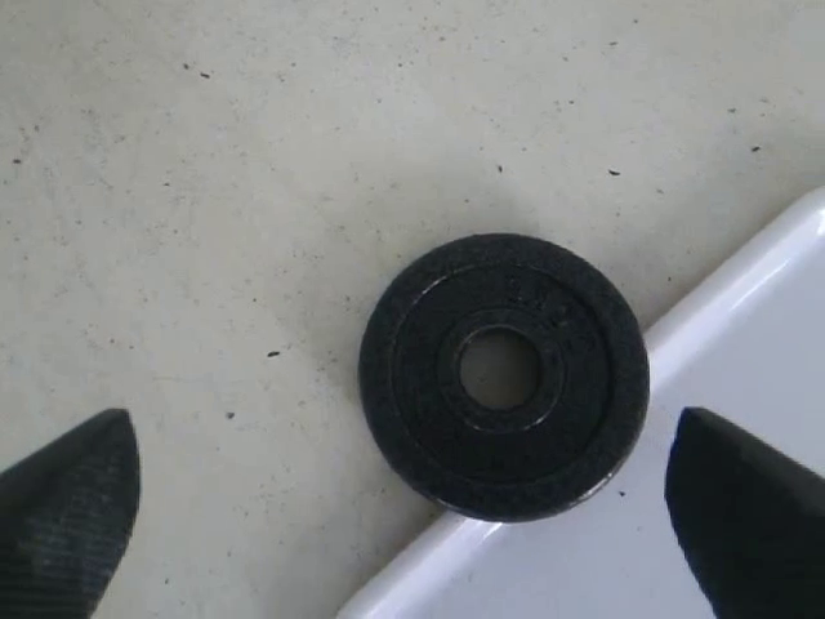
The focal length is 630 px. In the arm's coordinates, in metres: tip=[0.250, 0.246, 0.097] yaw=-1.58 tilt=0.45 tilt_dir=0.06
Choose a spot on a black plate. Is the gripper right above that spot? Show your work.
Black plate: pixel (426, 388)
Going straight down, the gripper lands at: (411, 407)
Error right in the image ≈ 0.005 m
Error up in the image ≈ 0.006 m
Image right, in the arm's axes = (cos(yaw), sin(yaw)) = (cos(-1.58), sin(-1.58)) = (-0.009, -1.000)
Image up, in the arm's axes = (-sin(yaw), cos(yaw)) = (1.000, -0.009)
Move = error right * image right + error up * image up = 0.005 * (-0.009, -1.000) + 0.006 * (1.000, -0.009) = (0.006, -0.005) m
New position = tip + move = (0.250, 0.246) + (0.006, -0.005) = (0.256, 0.241) m
Length of the move = sqrt(0.006^2 + (-0.005)^2) = 0.008 m
Lined up (within 0.02 m)? 0.008 < 0.02, so yes
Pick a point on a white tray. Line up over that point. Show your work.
White tray: pixel (619, 556)
Going straight down, the gripper lands at: (411, 407)
Error right in the image ≈ 0.069 m
Error up in the image ≈ -0.048 m
Image right, in the arm's axes = (cos(yaw), sin(yaw)) = (cos(-1.58), sin(-1.58)) = (-0.009, -1.000)
Image up, in the arm's axes = (-sin(yaw), cos(yaw)) = (1.000, -0.009)
Move = error right * image right + error up * image up = 0.069 * (-0.009, -1.000) + (-0.048) * (1.000, -0.009) = (-0.049, -0.069) m
New position = tip + move = (0.250, 0.246) + (-0.049, -0.069) = (0.201, 0.177) m
Length of the move = sqrt((-0.049)^2 + (-0.069)^2) = 0.085 m
Lined up already (within 0.02 m)? 0.085 >= 0.02, so no
